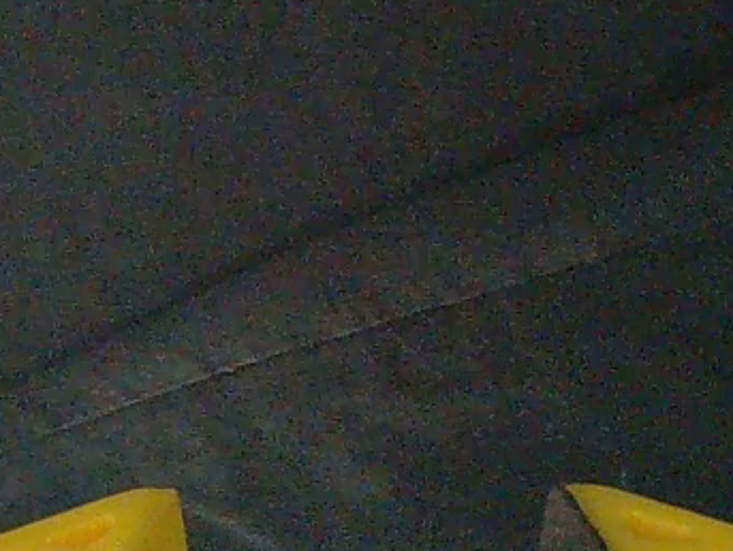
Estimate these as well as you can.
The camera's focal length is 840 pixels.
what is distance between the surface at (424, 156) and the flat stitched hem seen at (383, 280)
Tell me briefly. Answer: About 31 millimeters apart.
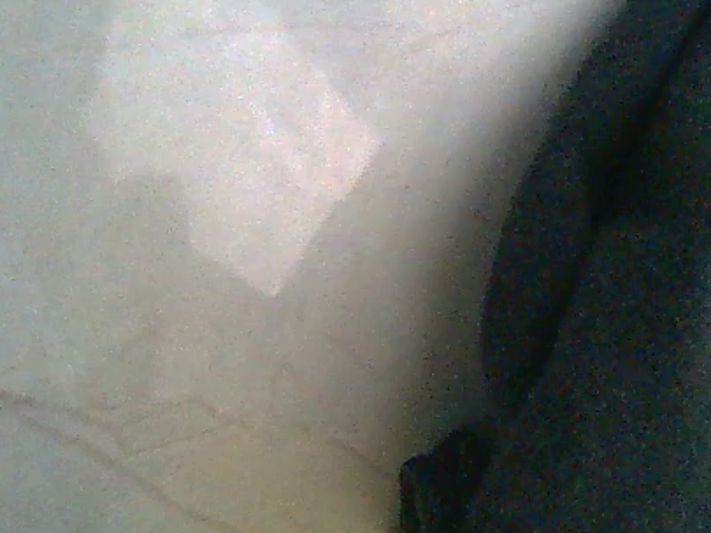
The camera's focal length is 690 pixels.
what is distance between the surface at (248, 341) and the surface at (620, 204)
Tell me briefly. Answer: About 47 millimeters apart.
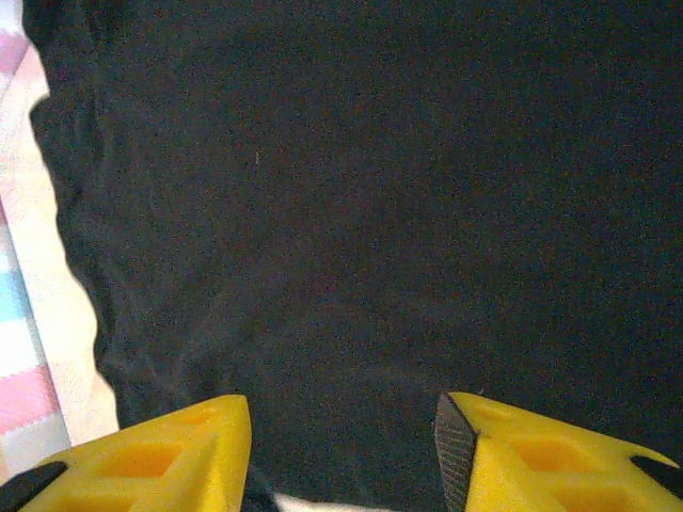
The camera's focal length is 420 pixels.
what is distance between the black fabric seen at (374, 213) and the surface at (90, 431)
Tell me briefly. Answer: About 606 millimeters apart.
